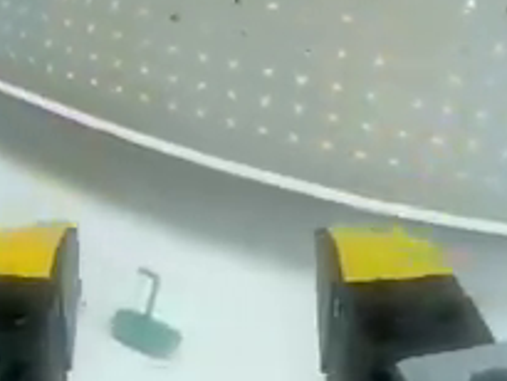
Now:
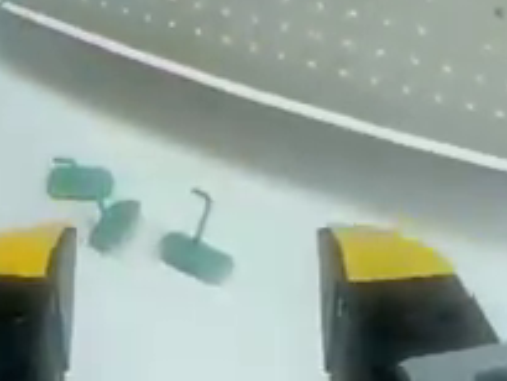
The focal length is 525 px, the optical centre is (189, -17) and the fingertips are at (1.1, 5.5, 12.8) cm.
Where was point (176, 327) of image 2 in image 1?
out of view
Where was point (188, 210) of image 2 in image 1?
[136, 289]
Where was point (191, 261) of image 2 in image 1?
[140, 337]
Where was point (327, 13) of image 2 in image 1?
[278, 78]
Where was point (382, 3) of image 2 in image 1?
[334, 66]
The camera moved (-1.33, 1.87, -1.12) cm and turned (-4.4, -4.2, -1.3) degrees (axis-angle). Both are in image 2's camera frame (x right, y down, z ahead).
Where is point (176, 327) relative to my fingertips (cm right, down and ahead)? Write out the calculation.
Match in image 1: out of view, so can't triangulate
Depth by eye ≈ 23.8 cm
Right of the camera ≈ -0.7 cm
Down from the camera ≈ 18.5 cm
From the fingertips = (right, down, depth) - fingertips = (-0.7, 18.5, 23.8) - (1.1, 5.5, 12.8) = (-1.8, 13.0, 11.0) cm
Would the fingertips close on that exact spot? no
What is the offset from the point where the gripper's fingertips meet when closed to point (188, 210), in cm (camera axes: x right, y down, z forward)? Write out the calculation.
Match in image 1: (136, 289)
Lens distortion: too large to triangulate
Depth by eye ≈ 32.2 cm
Right of the camera ≈ -0.1 cm
Down from the camera ≈ 14.9 cm
From the fingertips = (right, down, depth) - fingertips = (-0.1, 14.9, 32.2) - (1.1, 5.5, 12.8) = (-1.2, 9.4, 19.4) cm
Would the fingertips close on that exact spot? no
